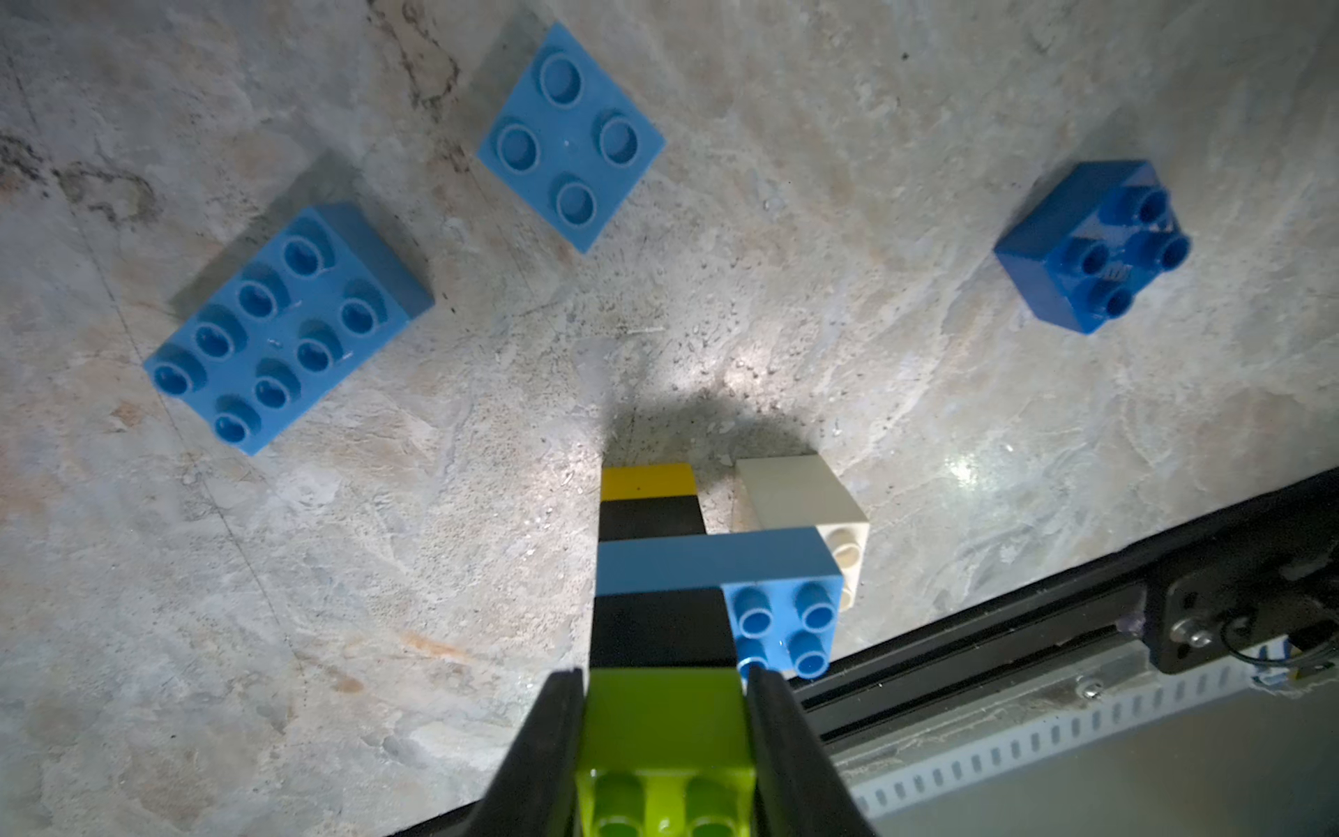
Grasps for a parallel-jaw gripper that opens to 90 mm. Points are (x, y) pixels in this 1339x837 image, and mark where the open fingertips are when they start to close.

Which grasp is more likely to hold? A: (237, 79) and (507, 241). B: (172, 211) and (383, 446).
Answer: B

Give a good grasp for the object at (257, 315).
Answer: [[211, 239], [380, 407]]

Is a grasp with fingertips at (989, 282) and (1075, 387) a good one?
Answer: No

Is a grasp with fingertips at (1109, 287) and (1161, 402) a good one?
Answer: No

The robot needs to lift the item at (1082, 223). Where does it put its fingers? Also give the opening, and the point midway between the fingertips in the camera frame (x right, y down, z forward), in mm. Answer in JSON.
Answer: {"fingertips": [[1024, 144], [1124, 332]], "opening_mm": 73, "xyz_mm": [125, -50, 140]}

